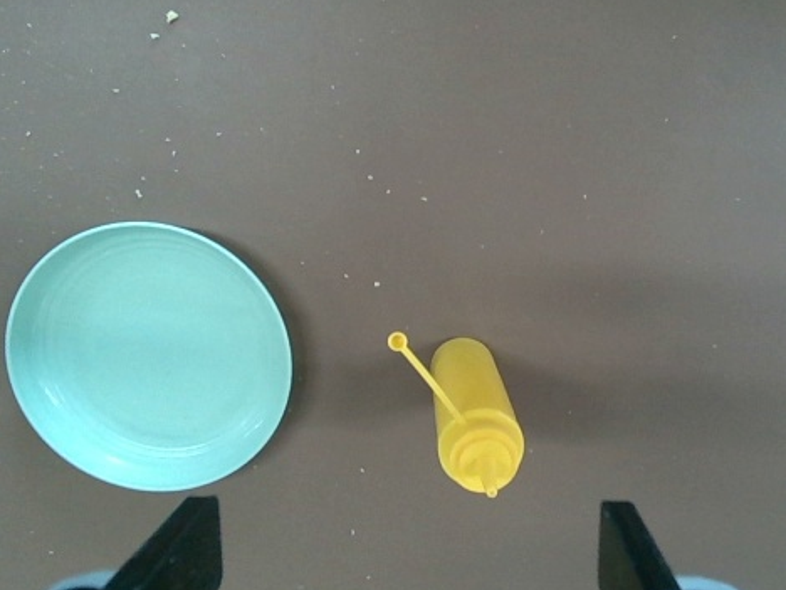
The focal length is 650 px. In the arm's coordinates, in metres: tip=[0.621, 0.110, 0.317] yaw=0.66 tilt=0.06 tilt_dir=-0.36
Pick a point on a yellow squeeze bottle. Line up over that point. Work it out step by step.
Yellow squeeze bottle: pixel (479, 434)
Going straight down, the gripper lands at: (427, 289)
Gap right in the picture ≈ 0.027 m
Gap up in the picture ≈ -0.051 m
Picture right, in the arm's axes = (cos(yaw), sin(yaw)) = (cos(0.66), sin(0.66)) = (0.790, 0.613)
Picture up, in the arm's axes = (-sin(yaw), cos(yaw)) = (-0.613, 0.790)
Move = gap right · picture right + gap up · picture up = 0.027 · (0.790, 0.613) + (-0.051) · (-0.613, 0.790) = (0.053, -0.024) m
Target = tip + move = (0.621, 0.110) + (0.053, -0.024) = (0.674, 0.086) m
Distance to move = √(0.053² + (-0.024)²) = 0.058 m
Lined up already (within 0.02 m)? 0.058 ≥ 0.02, so no
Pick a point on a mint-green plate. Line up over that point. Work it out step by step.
Mint-green plate: pixel (150, 347)
Going straight down, the gripper lands at: (427, 289)
Gap right in the picture ≈ -0.203 m
Gap up in the picture ≈ -0.037 m
Picture right, in the arm's axes = (cos(yaw), sin(yaw)) = (cos(0.66), sin(0.66)) = (0.790, 0.613)
Picture up, in the arm's axes = (-sin(yaw), cos(yaw)) = (-0.613, 0.790)
Move = gap right · picture right + gap up · picture up = -0.203 · (0.790, 0.613) + (-0.037) · (-0.613, 0.790) = (-0.138, -0.154) m
Target = tip + move = (0.621, 0.110) + (-0.138, -0.154) = (0.483, -0.044) m
Distance to move = √((-0.138)² + (-0.154)²) = 0.207 m
Lined up already (within 0.02 m)? 0.207 ≥ 0.02, so no
